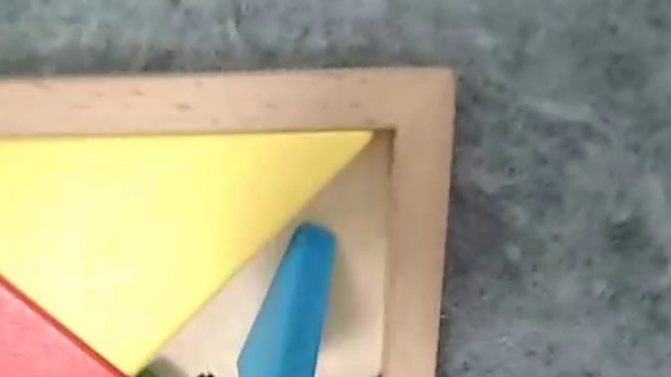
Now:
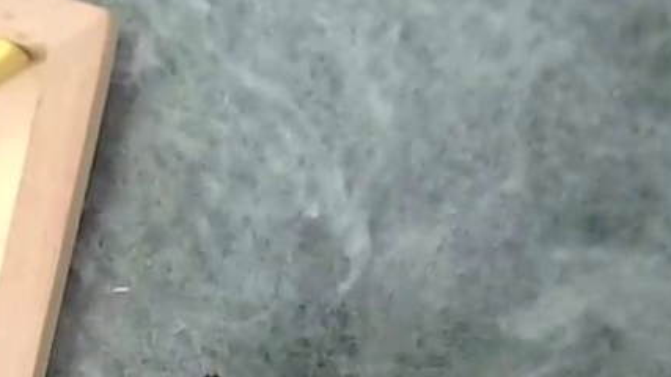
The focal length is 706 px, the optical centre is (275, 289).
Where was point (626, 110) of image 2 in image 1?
out of view
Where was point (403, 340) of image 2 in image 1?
out of view
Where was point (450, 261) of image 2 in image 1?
out of view
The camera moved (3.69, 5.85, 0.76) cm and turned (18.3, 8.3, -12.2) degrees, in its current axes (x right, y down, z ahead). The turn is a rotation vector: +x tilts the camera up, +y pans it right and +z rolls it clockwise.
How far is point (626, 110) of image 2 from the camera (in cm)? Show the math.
Match in image 1: out of view, so can't triangulate
Depth by eye ≈ 14.1 cm
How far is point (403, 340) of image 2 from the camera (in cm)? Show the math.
Match in image 1: out of view, so can't triangulate
Depth by eye ≈ 14.1 cm
